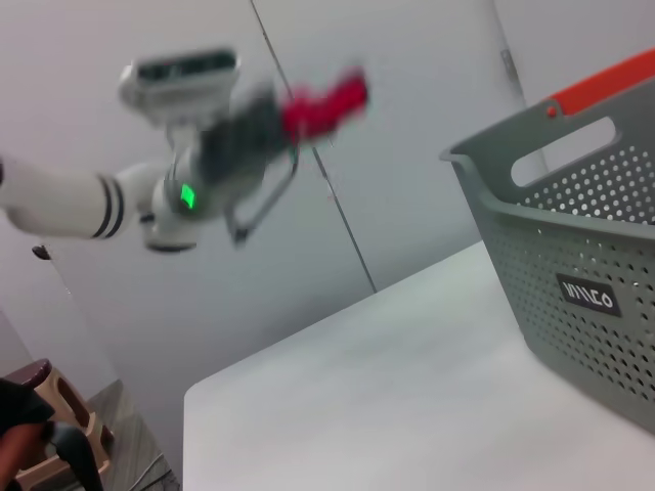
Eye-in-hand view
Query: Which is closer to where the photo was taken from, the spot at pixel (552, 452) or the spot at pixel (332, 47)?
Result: The spot at pixel (552, 452).
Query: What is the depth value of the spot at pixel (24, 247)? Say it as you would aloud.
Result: Two hundred eighty-five centimetres.
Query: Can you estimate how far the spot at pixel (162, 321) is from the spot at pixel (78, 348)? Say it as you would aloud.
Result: Two hundred thirty centimetres.
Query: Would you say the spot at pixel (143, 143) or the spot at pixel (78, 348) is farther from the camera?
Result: The spot at pixel (78, 348).
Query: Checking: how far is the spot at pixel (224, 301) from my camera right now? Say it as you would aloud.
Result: Ninety-five centimetres.
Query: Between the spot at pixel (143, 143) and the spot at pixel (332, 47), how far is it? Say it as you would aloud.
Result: Thirty centimetres.
